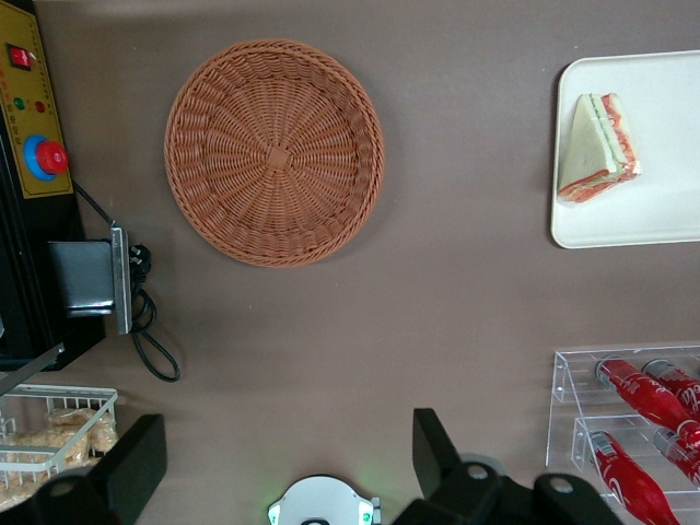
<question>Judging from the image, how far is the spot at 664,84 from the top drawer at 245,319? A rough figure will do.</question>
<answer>No top drawer in this image</answer>
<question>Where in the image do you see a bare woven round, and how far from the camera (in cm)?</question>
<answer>273,153, 60 centimeters</answer>
